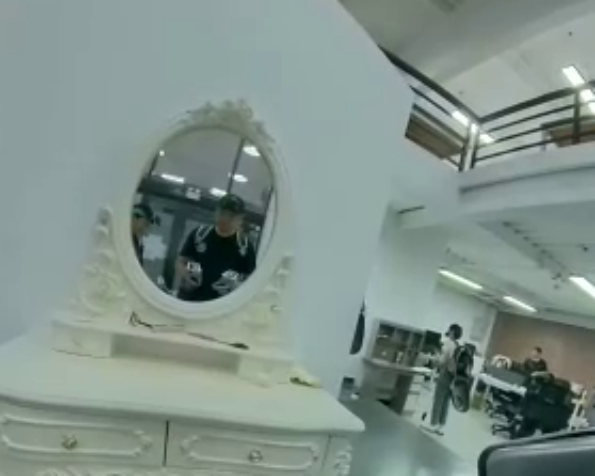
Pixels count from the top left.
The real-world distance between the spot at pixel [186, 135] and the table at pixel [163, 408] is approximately 32.6 inches.
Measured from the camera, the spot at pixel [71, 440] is 19.6 inches away.
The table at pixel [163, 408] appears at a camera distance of 23.2 inches.
